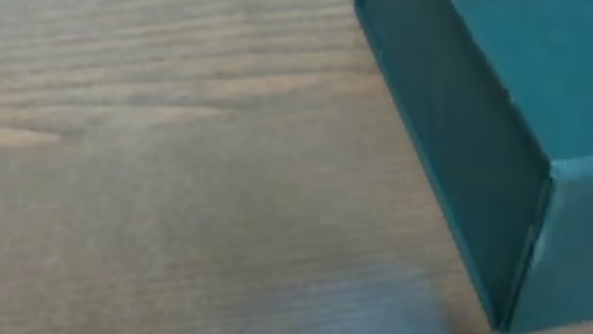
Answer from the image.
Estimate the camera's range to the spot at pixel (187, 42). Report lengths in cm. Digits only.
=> 35.6
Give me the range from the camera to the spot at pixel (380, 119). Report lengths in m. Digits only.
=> 0.317
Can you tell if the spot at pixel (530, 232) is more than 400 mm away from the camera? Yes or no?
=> no
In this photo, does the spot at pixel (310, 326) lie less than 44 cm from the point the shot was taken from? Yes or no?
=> yes
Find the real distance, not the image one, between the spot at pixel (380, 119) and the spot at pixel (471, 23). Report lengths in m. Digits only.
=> 0.096
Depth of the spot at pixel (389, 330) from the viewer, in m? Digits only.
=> 0.254
